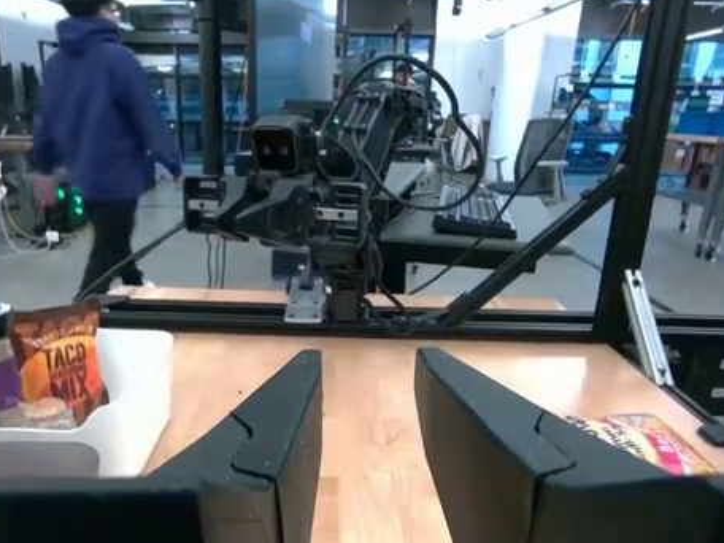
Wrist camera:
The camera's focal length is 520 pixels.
The image puts the taco mix packet at (56, 361) at a depth of 0.420m.
Of the two, pixel (261, 113) and pixel (265, 313), the farther is pixel (261, 113).
Weighing pixel (591, 251) against pixel (507, 169) for camera distance, the nearer is pixel (591, 251).
In the real scene, pixel (670, 15) and the taco mix packet at (56, 361) are separated by 0.734m, point to point.
